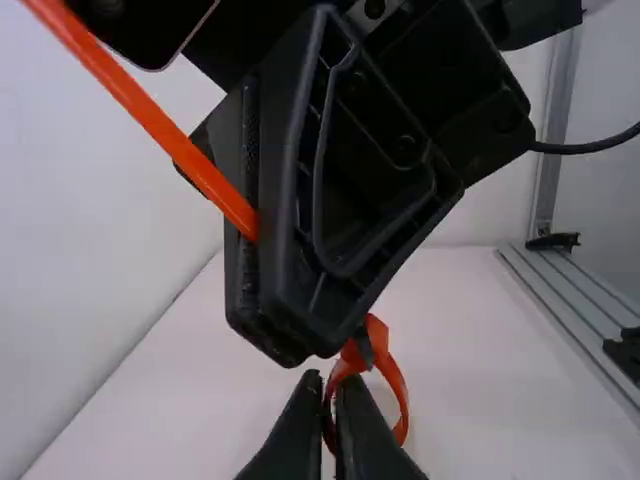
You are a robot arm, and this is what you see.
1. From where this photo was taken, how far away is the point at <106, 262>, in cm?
About 59 cm.
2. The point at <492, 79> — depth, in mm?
About 118 mm.
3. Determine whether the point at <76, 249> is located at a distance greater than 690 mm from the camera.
No.
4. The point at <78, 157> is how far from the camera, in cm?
About 54 cm.
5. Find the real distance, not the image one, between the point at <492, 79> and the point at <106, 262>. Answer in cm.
About 62 cm.
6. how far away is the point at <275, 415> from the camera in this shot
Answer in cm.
About 47 cm.
